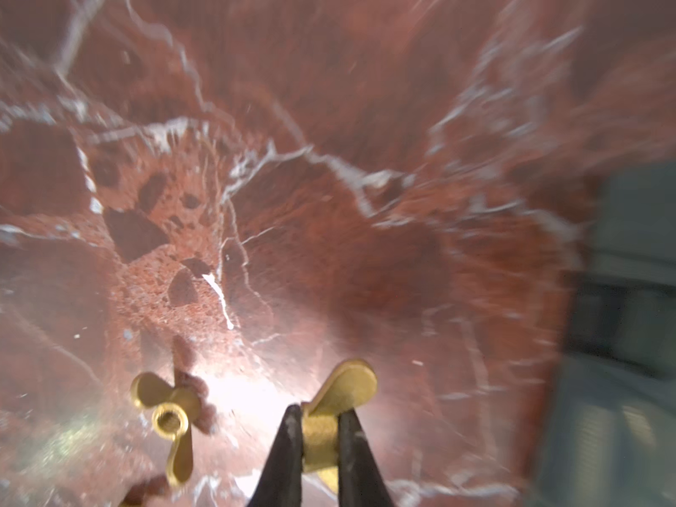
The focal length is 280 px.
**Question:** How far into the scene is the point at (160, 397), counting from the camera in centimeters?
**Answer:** 12.2

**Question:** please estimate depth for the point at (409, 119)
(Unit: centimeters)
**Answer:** 11.9

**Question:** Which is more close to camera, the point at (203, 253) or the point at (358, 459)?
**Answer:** point at (358, 459)

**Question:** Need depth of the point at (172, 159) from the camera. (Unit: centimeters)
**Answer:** 12.2

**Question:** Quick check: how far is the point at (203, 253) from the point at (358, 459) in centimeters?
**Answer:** 9.9

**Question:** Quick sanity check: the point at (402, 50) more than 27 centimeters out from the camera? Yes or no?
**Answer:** no

